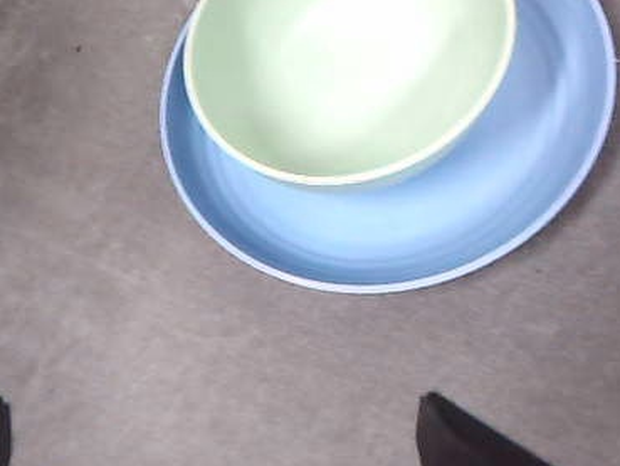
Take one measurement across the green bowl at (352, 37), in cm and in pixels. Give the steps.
Real size ≈ 13.9 cm
Opposite edges: (187, 42), (513, 42)
Apparent size = 513 - 187 = 326 px
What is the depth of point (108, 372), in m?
0.361
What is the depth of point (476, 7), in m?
0.333
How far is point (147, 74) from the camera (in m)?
0.413
